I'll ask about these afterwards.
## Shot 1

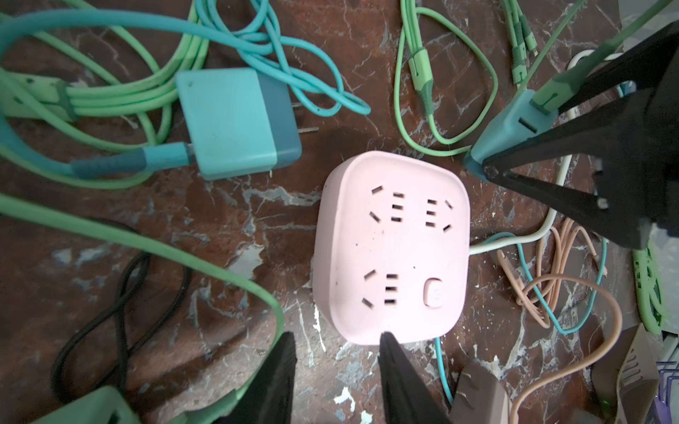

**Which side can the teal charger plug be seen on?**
Left

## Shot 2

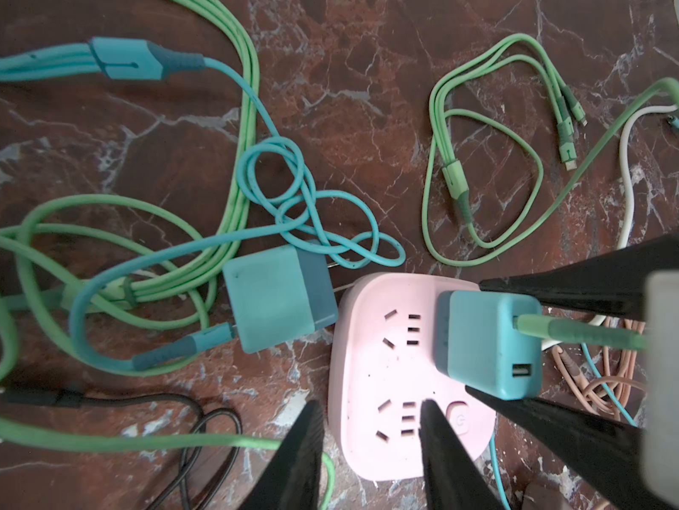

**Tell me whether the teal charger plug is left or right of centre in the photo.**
Right

